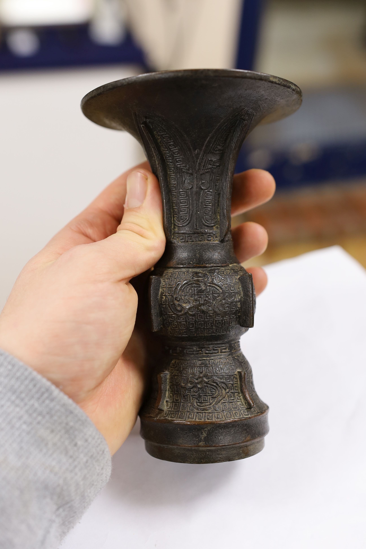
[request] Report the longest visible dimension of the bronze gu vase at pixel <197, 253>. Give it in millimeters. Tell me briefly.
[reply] 200 millimeters, roughly.
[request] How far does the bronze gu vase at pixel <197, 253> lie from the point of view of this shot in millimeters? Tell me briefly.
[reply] It's about 384 millimeters away.
